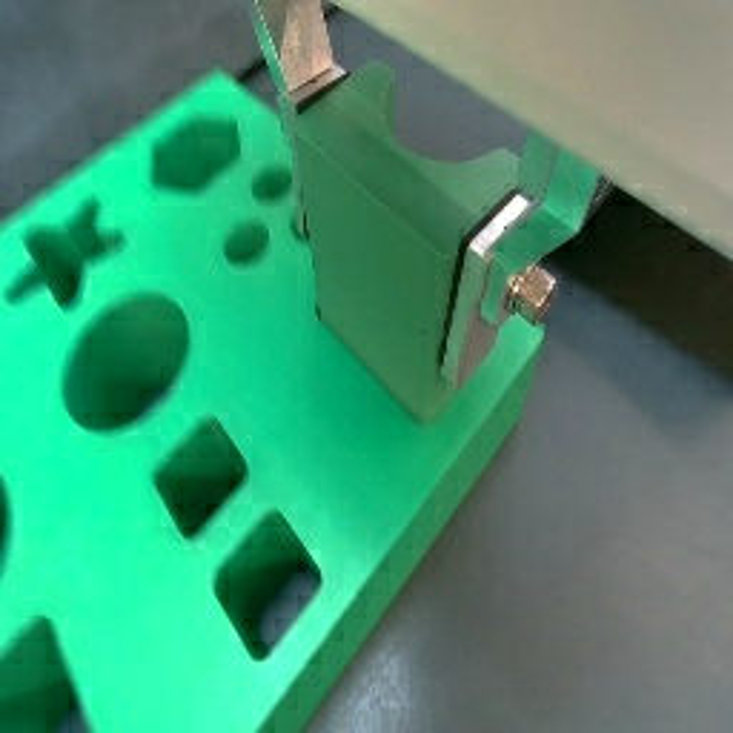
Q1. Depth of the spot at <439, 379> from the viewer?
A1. 0.138 metres, roughly.

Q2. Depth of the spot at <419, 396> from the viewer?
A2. 0.146 metres, roughly.

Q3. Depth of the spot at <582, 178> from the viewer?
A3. 0.091 metres, roughly.

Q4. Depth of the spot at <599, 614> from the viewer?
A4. 0.171 metres, roughly.

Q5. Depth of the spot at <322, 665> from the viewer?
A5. 0.141 metres, roughly.

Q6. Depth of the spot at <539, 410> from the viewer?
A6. 0.210 metres, roughly.

